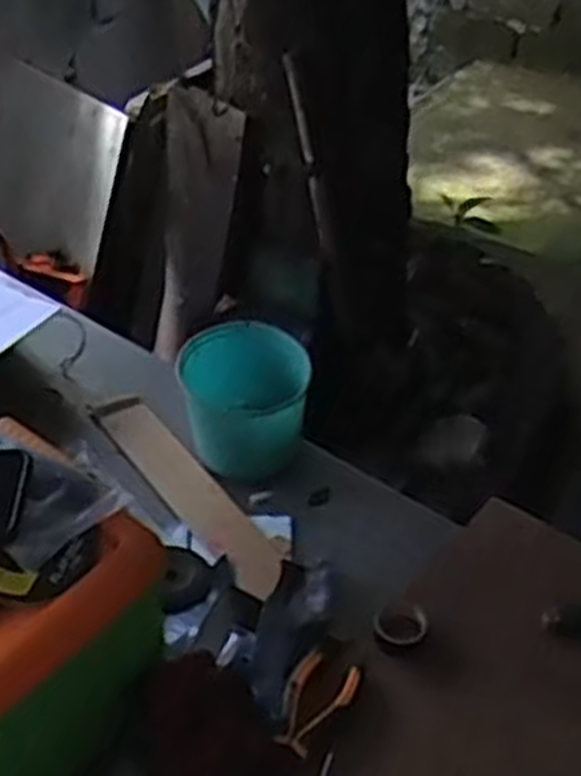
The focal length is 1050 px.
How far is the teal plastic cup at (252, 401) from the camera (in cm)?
102.7
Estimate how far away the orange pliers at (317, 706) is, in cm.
80.5
